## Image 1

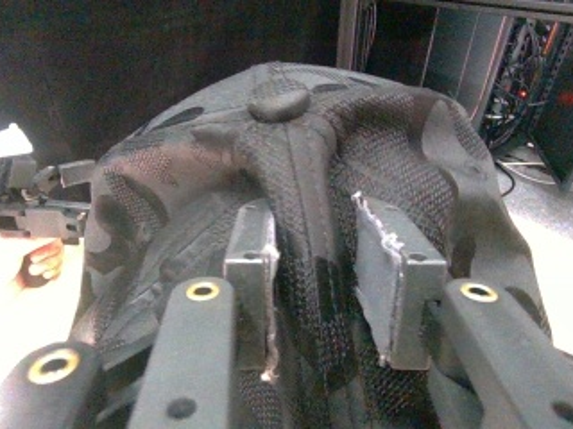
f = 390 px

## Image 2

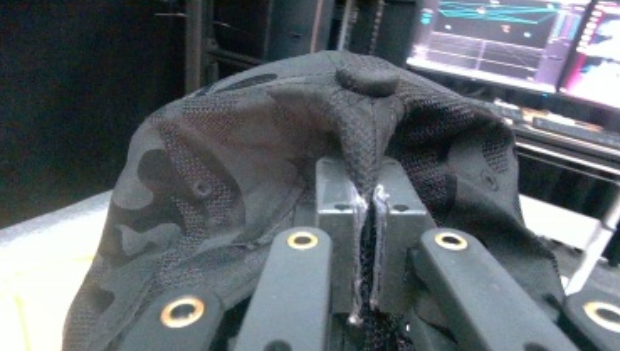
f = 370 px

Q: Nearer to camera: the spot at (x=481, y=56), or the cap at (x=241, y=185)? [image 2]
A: The cap at (x=241, y=185), by the look of it.
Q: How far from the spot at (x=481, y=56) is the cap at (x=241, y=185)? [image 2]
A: Straight line: 157 centimeters.
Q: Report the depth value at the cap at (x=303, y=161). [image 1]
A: The camera is 12 centimeters from the cap at (x=303, y=161).
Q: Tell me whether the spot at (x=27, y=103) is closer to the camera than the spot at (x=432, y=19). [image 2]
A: Yes
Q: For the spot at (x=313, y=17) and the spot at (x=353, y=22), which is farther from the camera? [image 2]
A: My answer is the spot at (x=353, y=22).
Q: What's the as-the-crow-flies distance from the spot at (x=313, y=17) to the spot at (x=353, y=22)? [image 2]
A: About 80 centimeters, straight-line.
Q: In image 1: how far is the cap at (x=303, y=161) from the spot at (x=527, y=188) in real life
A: That's roughly 190 centimeters.
